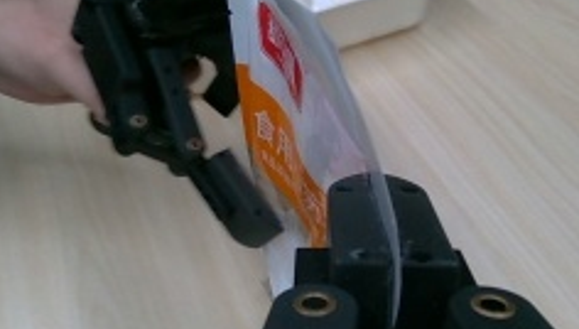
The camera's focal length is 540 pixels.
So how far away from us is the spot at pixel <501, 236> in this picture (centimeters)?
Roughly 31.5 centimeters
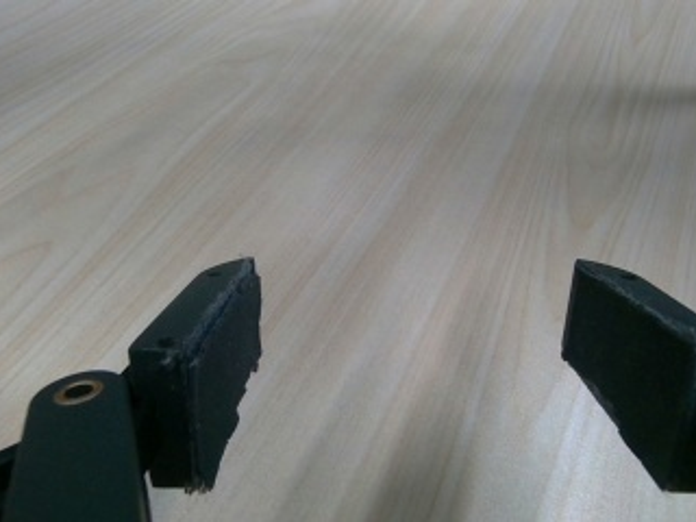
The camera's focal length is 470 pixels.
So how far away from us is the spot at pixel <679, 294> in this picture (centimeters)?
Roughly 15.9 centimeters
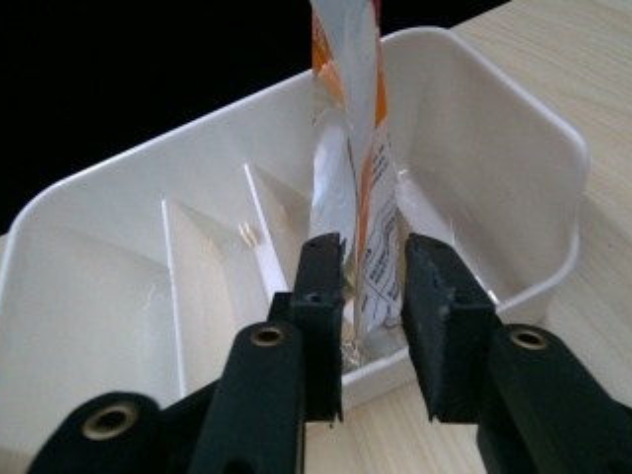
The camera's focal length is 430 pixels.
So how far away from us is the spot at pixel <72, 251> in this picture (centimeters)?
Roughly 23.5 centimeters
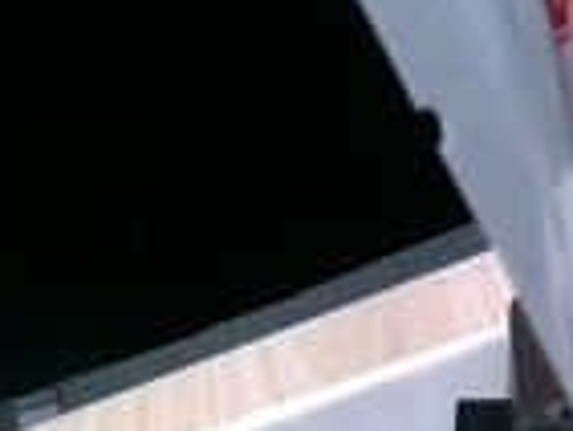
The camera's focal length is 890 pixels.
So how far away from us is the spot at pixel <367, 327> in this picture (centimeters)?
Roughly 35.3 centimeters
